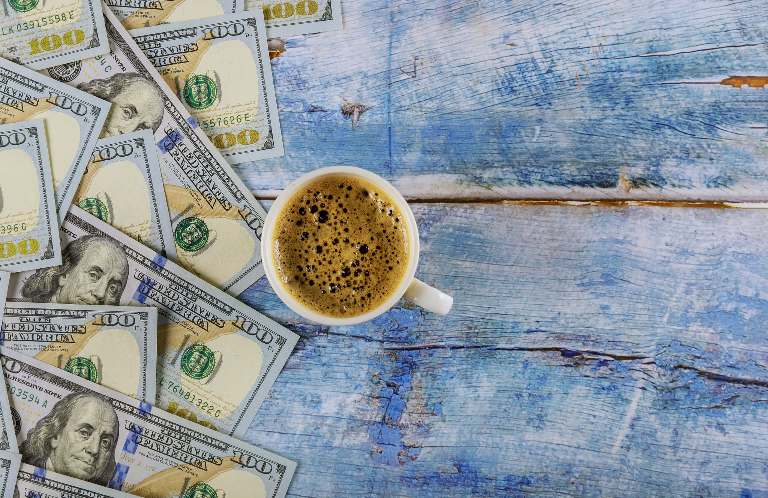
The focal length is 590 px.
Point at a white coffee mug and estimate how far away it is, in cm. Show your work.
Pixel: (402, 288)
Endpoints: (270, 209), (450, 307)
Apparent size = √((450 - 270)² + (307 - 209)²) = 205 px
Actual size ≈ 8.3 cm
Depth = focal length · actual size / apparent size = 590 · 8.3 / 205 = 23.9 cm
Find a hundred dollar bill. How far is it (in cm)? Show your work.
Pixel: (188, 322)
Endpoints: (59, 232), (266, 391)
Apparent size = √((266 - 59)² + (391 - 232)²) = 261 px
Actual size ≈ 12.3 cm
Depth = focal length · actual size / apparent size = 590 · 12.3 / 261 = 27.8 cm
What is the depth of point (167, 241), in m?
0.280
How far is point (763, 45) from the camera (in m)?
0.277
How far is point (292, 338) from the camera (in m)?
0.277
